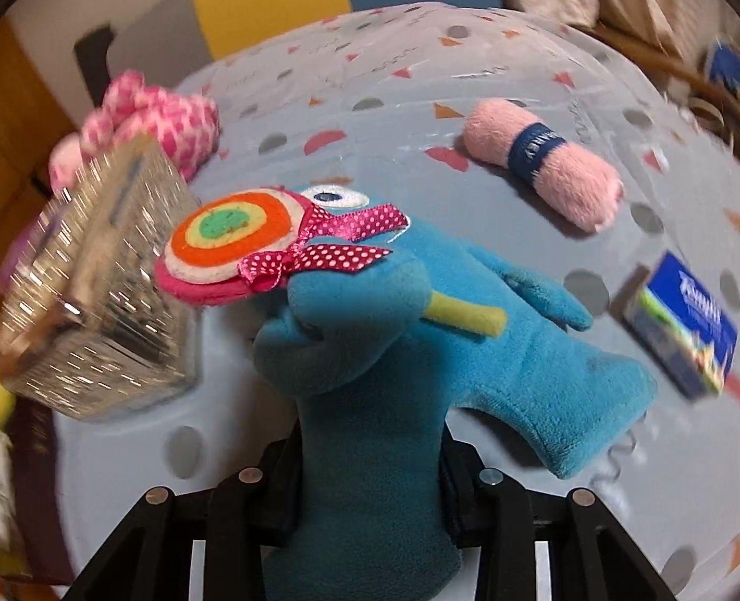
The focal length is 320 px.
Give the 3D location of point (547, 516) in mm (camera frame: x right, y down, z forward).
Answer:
(45, 53, 57)

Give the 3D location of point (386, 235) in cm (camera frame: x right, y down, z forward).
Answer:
(0.5, -1.9, 9.1)

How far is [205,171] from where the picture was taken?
0.28 metres

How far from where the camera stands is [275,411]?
15.1cm

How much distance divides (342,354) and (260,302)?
28 millimetres

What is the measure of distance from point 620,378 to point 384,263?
9.6 cm

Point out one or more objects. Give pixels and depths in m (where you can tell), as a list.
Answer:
- teal plush toy (408, 341)
- patterned tablecloth (377, 107): 0.275 m
- pink rolled towel (543, 172): 0.163 m
- pink spotted plush (163, 117): 0.217 m
- blue tissue pack (687, 325)

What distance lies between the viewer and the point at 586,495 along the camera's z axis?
0.187 ft

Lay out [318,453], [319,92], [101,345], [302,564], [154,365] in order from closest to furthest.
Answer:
[302,564] < [318,453] < [101,345] < [154,365] < [319,92]

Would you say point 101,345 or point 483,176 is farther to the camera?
point 483,176

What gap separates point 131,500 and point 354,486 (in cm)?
17.9

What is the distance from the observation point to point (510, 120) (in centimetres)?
17.9

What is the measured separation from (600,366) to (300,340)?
4.01 inches

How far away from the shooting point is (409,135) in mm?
242

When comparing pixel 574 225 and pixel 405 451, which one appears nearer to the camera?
pixel 405 451

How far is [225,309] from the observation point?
0.19 m

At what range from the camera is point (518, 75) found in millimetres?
263

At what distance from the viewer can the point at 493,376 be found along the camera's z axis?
88 millimetres
